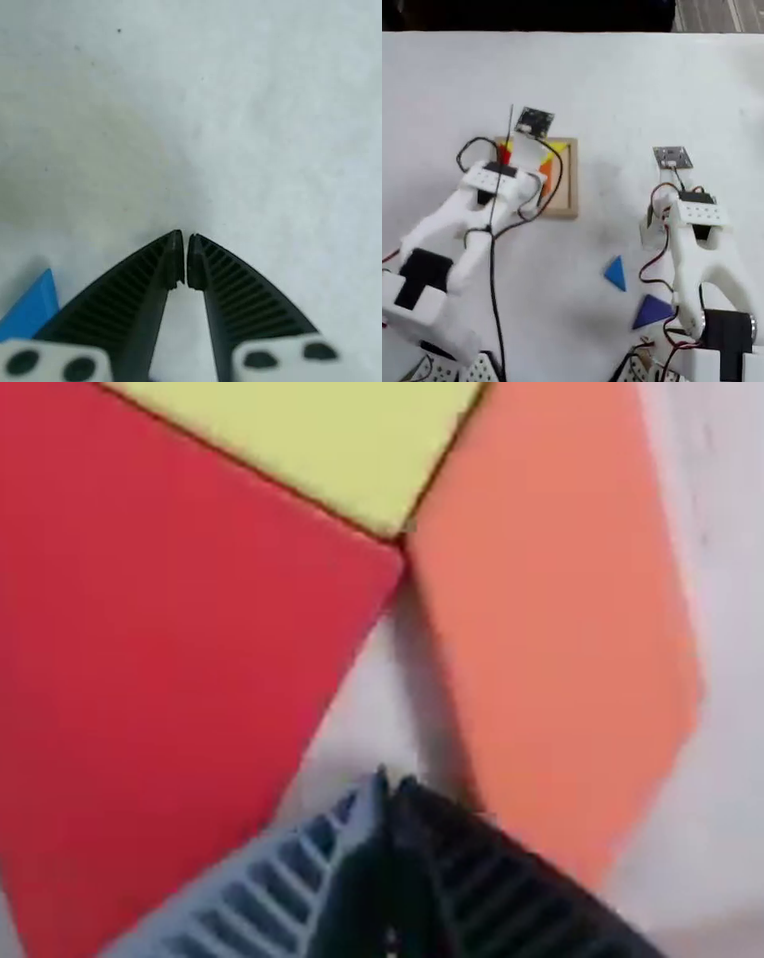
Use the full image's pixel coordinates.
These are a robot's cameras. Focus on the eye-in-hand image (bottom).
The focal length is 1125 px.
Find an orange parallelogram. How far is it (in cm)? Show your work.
Position in the image: (555, 587)
Opposite edges: (424, 598), (670, 542)
Span in the image = √((670 - 424)² + (598 - 542)²) = 252 px
Actual span ≈ 2.6 cm
Distance = focal length × actual span / span in the image = 1125 × 2.6 / 252 = 11.6 cm
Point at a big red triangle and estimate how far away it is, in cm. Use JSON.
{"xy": [81, 660], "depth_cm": 11.5}
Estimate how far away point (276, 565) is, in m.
0.113
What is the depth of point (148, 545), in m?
0.113
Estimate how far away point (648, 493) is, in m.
0.113
